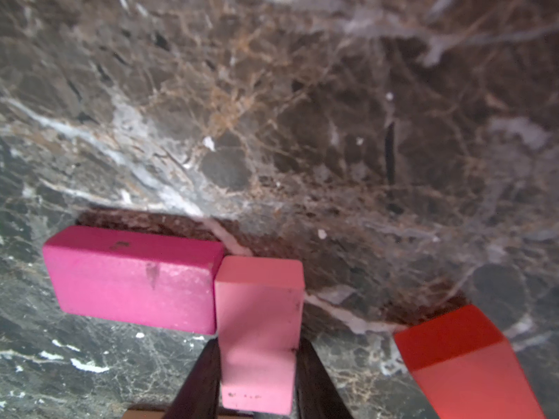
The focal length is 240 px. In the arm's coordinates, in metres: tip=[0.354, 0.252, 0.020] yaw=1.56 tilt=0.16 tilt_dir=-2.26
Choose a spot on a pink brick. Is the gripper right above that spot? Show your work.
Pink brick: pixel (258, 315)
Going straight down, the gripper lands at: (256, 349)
Offset right in the image: about 0.002 m
Offset up in the image: about 0.024 m
Image right, in the arm's axes = (cos(yaw), sin(yaw)) = (cos(1.56), sin(1.56)) = (0.011, 1.000)
Image up, in the arm's axes = (-sin(yaw), cos(yaw)) = (-1.000, 0.011)
Move = offset right * image right + offset up * image up = 0.002 * (0.011, 1.000) + 0.024 * (-1.000, 0.011) = (-0.024, 0.002) m
Goal = tip + move = (0.354, 0.252) + (-0.024, 0.002) = (0.330, 0.254) m
Length of the move = sqrt((-0.024)^2 + 0.002^2) = 0.024 m
Lined up (within 0.02 m)? 0.024 >= 0.02, so no
